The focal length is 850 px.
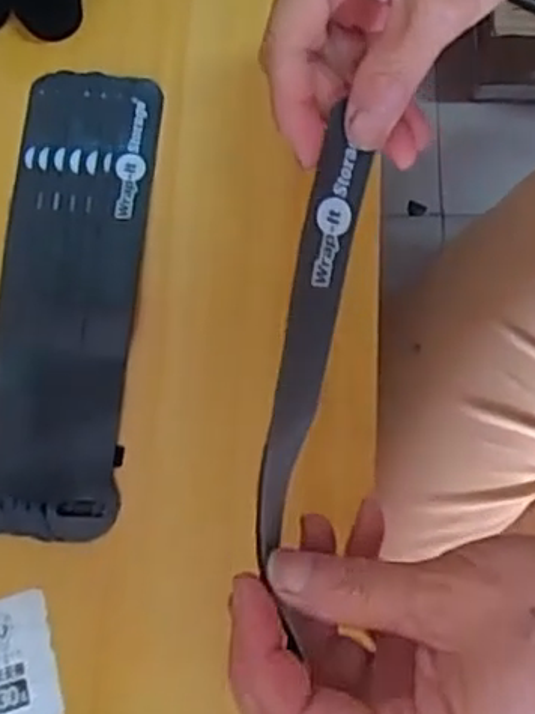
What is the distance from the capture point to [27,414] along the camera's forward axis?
15.01 inches

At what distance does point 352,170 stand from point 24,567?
215 millimetres

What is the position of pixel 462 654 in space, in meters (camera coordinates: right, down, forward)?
(0.055, 0.080, 0.257)

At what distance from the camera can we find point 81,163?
389 millimetres

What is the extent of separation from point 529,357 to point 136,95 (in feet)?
0.747

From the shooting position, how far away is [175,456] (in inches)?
14.75

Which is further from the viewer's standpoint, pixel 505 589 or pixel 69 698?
pixel 69 698

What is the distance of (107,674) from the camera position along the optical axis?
372 mm

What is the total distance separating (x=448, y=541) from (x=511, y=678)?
171mm

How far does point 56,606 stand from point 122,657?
3.4 centimetres

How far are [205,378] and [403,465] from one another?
105 millimetres

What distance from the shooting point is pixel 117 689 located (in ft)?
1.219

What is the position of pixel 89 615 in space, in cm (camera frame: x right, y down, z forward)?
(-6.8, 9.7, 37.7)

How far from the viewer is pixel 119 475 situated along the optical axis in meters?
0.379

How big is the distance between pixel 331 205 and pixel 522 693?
153mm

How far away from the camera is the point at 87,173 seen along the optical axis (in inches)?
15.28

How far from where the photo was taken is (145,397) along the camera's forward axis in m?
0.379

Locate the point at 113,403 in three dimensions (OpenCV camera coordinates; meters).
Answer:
(-0.064, 0.016, 0.382)

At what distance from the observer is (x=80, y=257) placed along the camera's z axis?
0.383m
